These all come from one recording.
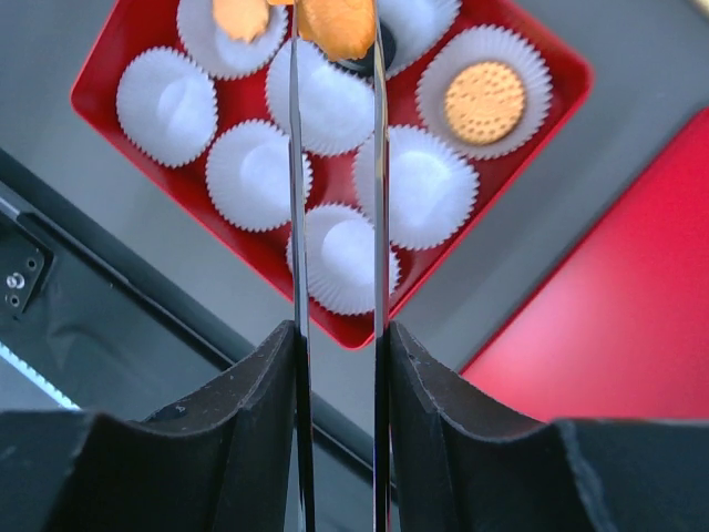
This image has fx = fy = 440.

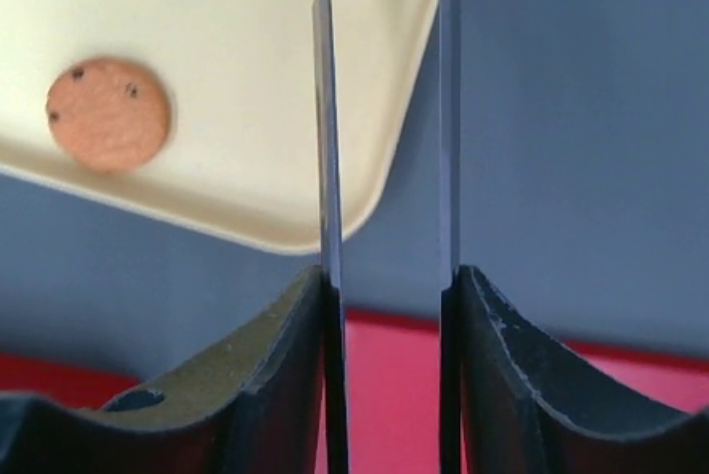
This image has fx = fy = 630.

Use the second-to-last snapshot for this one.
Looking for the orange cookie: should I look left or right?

Right.

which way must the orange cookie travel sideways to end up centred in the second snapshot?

Right.

